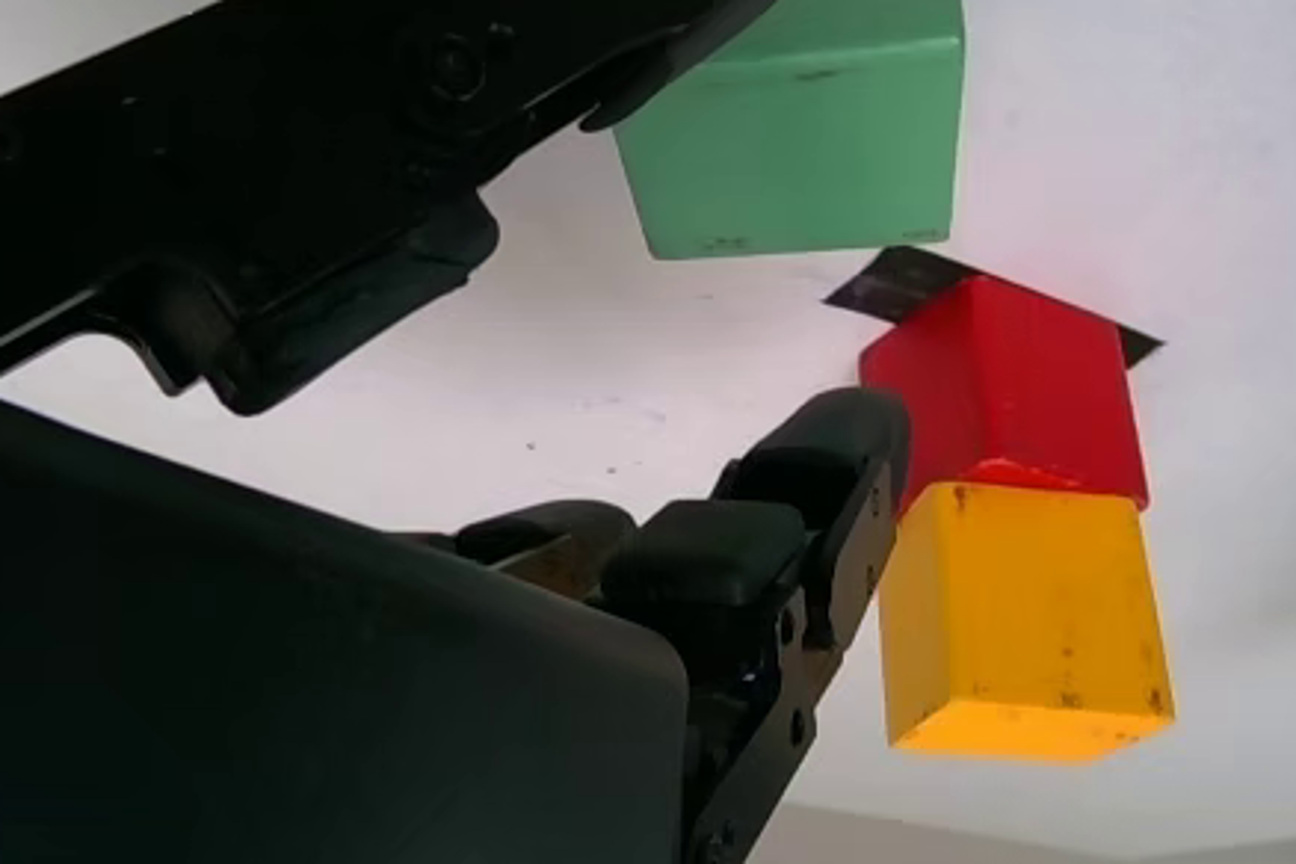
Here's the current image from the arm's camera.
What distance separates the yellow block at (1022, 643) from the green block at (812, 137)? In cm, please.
Just about 12.7 centimetres.

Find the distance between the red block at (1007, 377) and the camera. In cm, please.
I'd say 25.8 centimetres.

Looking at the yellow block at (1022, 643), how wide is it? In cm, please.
My estimate is 5.8 centimetres.

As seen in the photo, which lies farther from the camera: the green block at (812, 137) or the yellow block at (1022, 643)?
The yellow block is deeper.

